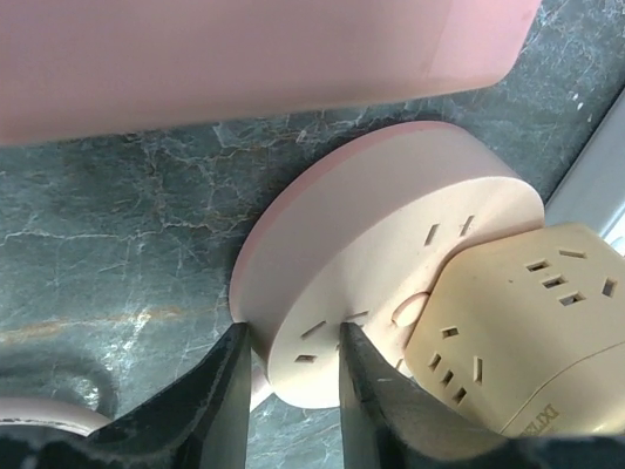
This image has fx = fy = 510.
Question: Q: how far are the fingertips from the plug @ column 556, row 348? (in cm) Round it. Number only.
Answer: 7

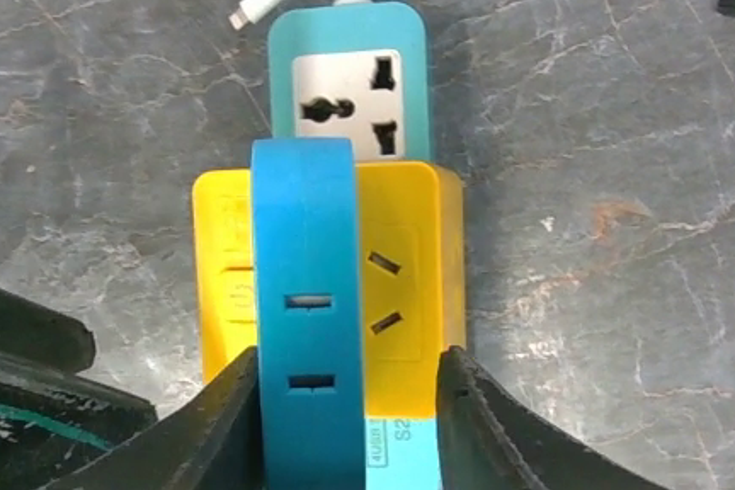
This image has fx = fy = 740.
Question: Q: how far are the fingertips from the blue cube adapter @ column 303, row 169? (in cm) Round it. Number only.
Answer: 5

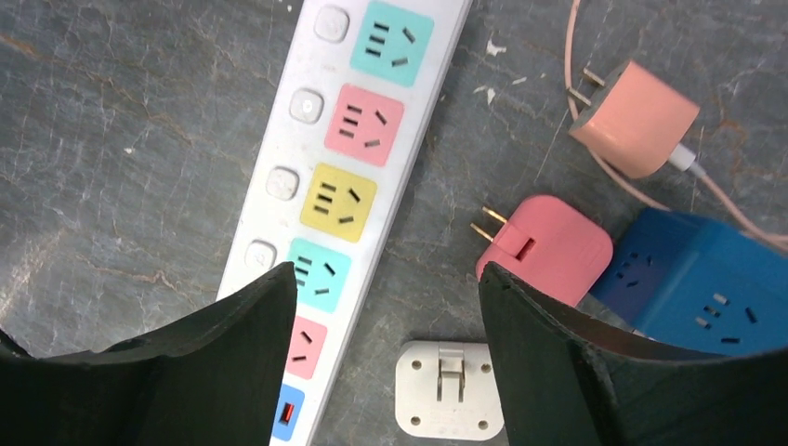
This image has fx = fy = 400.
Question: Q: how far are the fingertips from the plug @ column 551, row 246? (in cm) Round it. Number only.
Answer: 11

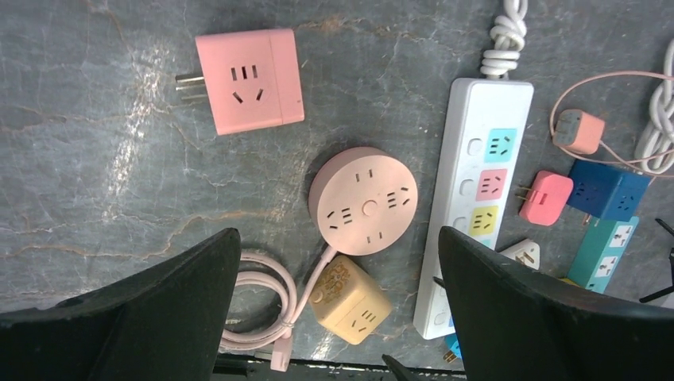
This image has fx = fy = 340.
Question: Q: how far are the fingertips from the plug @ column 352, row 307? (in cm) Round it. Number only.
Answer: 19

